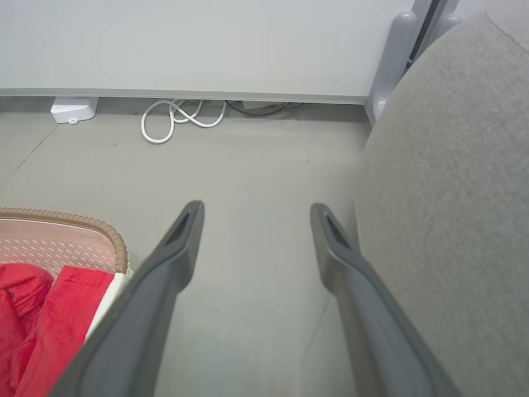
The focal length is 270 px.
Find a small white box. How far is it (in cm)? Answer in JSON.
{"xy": [74, 108], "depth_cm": 63.7}
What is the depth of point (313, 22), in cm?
46.4
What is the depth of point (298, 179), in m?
0.533
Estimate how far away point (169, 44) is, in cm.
51.1
